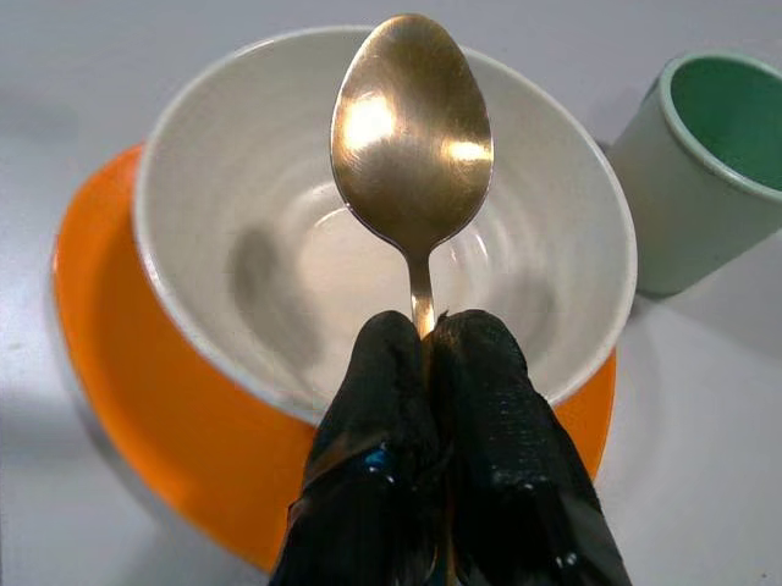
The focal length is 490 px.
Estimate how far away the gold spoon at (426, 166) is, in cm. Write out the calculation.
Real span: about 4.0 cm
Edge pixels: (348, 206), (490, 135)
Apparent span = sqrt((490 - 348)^2 + (206 - 135)^2) = 159 px
Distance = focal length * real span / apparent span = 490 * 4.0 / 159 = 12.3 cm
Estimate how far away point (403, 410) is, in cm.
6.4
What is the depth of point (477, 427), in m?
0.06
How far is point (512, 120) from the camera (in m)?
0.20
